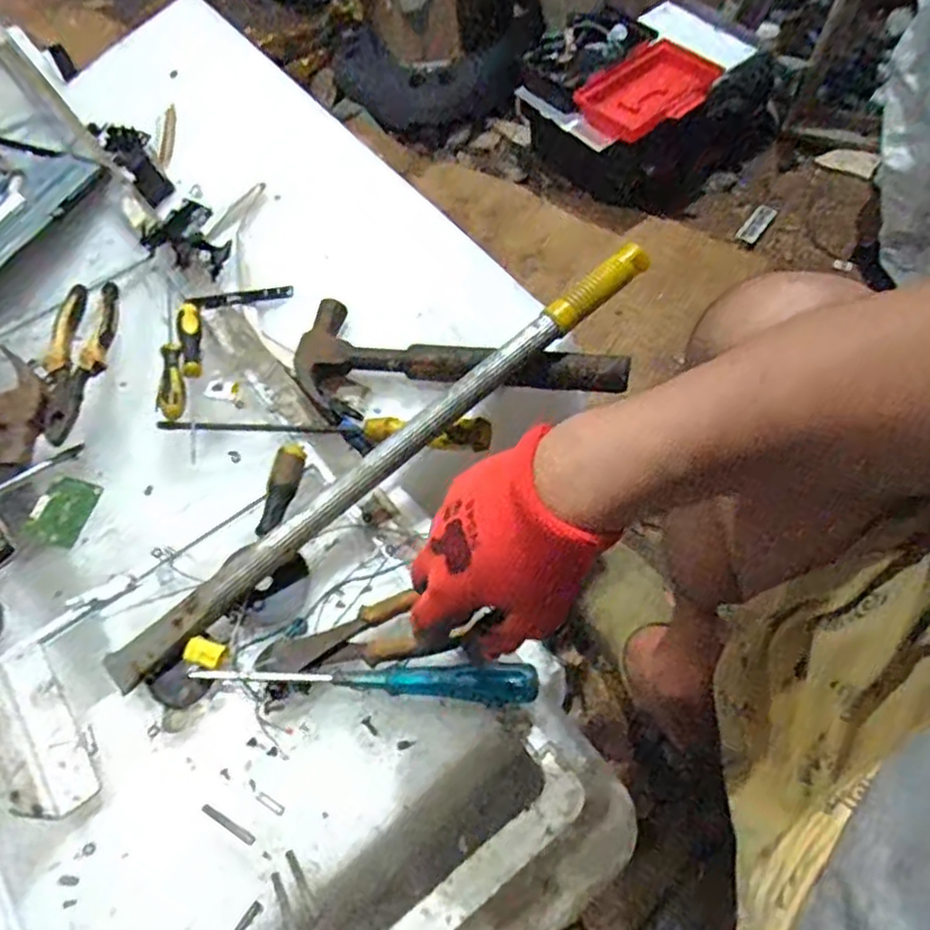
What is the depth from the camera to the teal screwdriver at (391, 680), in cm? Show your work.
Edge pixels: (191, 678), (538, 678)
Physical size across the line of sight ≈ 24.7 cm
Apparent size = 538 − 191 = 347 px
Focal length ≈ 700 px
Depth = focal length × physical size / apparent size = 700 × 24.7 / 347 = 49.8 cm
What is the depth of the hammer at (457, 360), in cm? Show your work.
Edge pixels: (294, 371), (629, 358)
Physical size across the line of sight ≈ 30.0 cm
Apparent size = √((629 − 294)² + (371 − 358)²) = 335 px
Depth = focal length × physical size / apparent size = 700 × 30.0 / 335 = 62.7 cm
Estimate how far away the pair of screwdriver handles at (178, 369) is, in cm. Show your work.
Edge pixels: (187, 301), (175, 422)
Physical size across the line of sight ≈ 11.5 cm
Apparent size = √((187 − 175)² + (422 − 301)²) = 122 px
Depth = focal length × physical size / apparent size = 700 × 11.5 / 122 = 66.0 cm
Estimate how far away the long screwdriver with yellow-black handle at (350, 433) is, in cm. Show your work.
Edge pixels: (158, 428), (491, 426)
Physical size across the line of sight ≈ 29.3 cm
Apparent size = √((491 − 158)² + (428 − 426)²) = 333 px
Depth = focal length × physical size / apparent size = 700 × 29.3 / 333 = 61.6 cm
